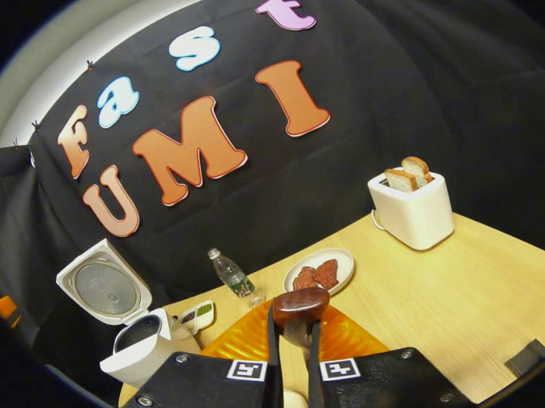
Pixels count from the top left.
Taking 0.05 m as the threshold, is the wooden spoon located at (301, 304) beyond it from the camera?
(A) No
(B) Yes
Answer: B
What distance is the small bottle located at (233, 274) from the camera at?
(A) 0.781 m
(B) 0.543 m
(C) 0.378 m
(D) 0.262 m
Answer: B
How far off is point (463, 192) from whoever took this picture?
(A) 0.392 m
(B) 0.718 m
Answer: B
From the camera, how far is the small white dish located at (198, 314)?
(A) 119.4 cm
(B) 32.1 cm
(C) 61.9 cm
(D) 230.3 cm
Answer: C
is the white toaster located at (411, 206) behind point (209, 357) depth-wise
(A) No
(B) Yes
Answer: B
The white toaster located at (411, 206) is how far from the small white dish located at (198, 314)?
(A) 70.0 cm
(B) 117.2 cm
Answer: A
